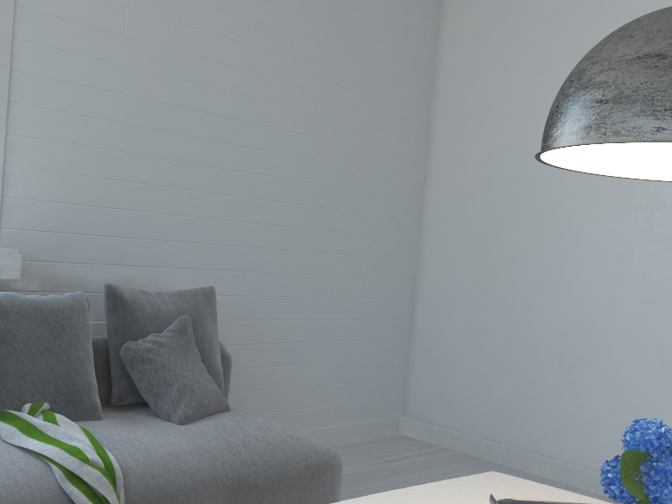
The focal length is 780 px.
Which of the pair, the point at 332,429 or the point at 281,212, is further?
the point at 332,429

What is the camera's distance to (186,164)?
4431mm

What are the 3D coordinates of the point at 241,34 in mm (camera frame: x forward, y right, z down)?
(4637, -546, -1261)

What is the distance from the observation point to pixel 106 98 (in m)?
4.08

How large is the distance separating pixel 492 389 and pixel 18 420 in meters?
3.24

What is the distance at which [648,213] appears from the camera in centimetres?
460

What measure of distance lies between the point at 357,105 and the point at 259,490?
297 cm

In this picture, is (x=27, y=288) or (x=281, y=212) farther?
(x=281, y=212)

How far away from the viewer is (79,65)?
3971 millimetres

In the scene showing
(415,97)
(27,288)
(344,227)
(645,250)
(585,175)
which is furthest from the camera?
(415,97)

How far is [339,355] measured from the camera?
5.36 m

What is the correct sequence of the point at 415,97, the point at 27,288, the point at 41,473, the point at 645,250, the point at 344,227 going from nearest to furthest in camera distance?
the point at 41,473, the point at 27,288, the point at 645,250, the point at 344,227, the point at 415,97

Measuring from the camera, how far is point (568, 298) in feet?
16.2

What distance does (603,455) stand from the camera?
15.4 feet

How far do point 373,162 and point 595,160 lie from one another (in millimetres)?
3698

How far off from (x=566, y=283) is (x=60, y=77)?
3178 millimetres

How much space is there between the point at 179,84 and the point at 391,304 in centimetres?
225

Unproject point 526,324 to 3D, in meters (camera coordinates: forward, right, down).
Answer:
(5.14, 1.26, 0.48)

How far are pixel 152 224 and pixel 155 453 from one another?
63.4 inches

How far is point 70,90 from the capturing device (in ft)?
13.0

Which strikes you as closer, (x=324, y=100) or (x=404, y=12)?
(x=324, y=100)

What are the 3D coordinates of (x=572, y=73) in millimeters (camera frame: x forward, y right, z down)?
(1527, 461, -347)

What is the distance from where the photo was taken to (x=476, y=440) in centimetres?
534
